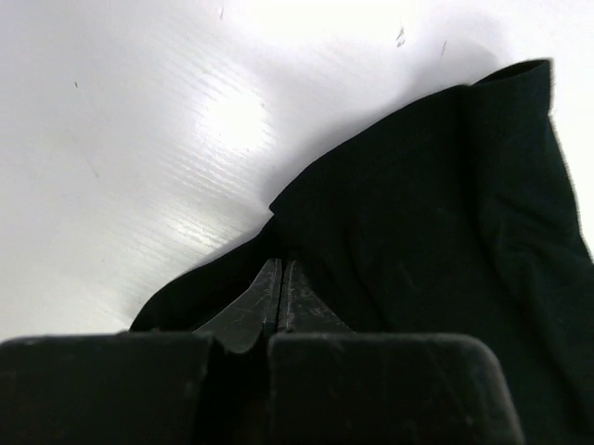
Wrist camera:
Question: What's the distance to point (406, 228) from the camera position (centimetres)?
Answer: 16.8 centimetres

Question: Camera-to-point (250, 216) range (centimetres)?
Answer: 17.2 centimetres

Question: Please tell me the depth of point (188, 57) as seen from the camera. Report lengths in centimetres.
Answer: 15.2 centimetres

Question: Guess how far point (3, 176) is from the lens. Report lengths in centimetres.
Answer: 16.5 centimetres

